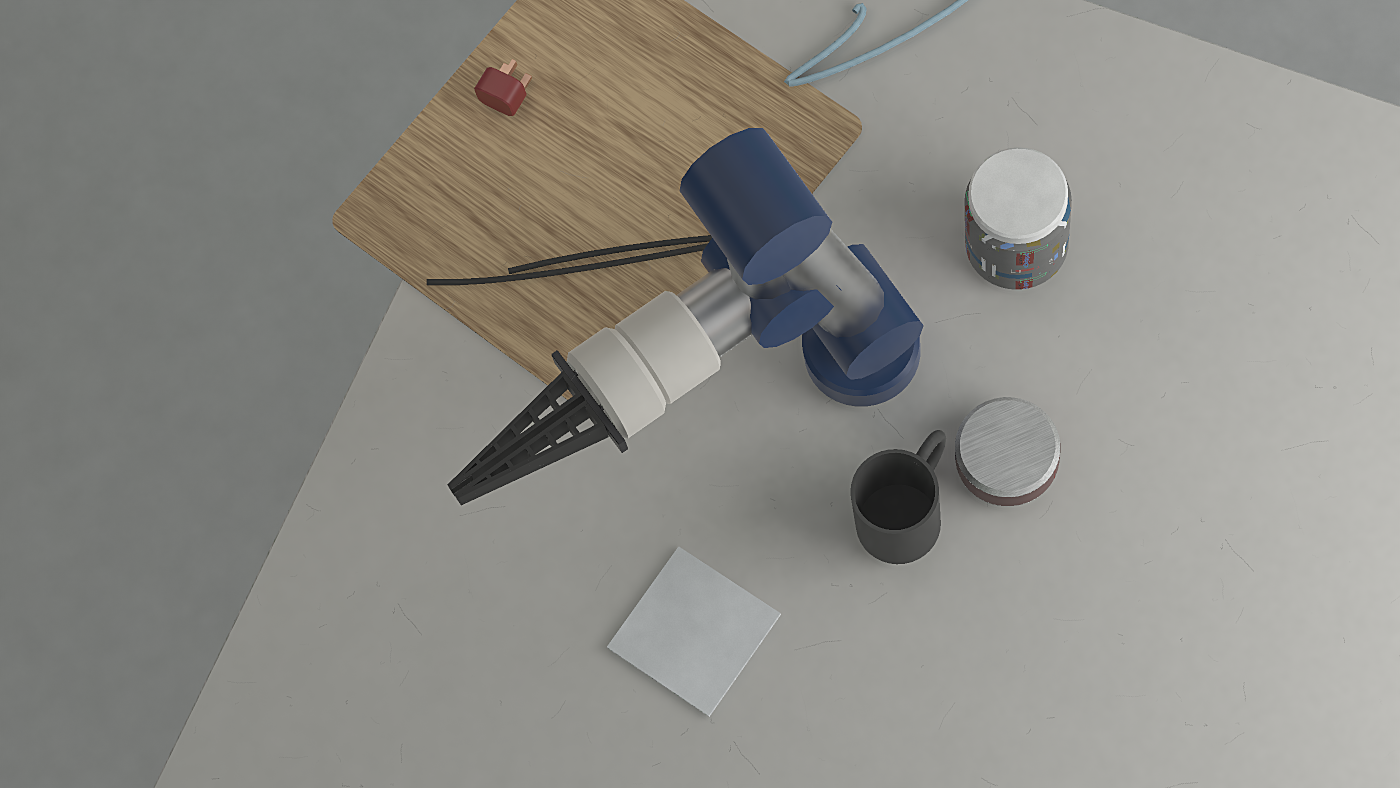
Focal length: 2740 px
1. Which is the more distant of the plug at x=502, y=88 and the spot at x=88, y=213?
The spot at x=88, y=213
2. I'd like the distance from the camera to the jar at x=1017, y=218. In m, please.
2.20 m
3. Any idea how far the jar at x=1017, y=218 is from the plug at x=502, y=88? In m, please.
0.47 m
4. Tell me the distance between the camera and the can at x=1007, y=451. In m, please.
2.22 m
5. Tell me how far into the scene the spot at x=507, y=430 sits, measured from the camera. In m, please.
2.03 m
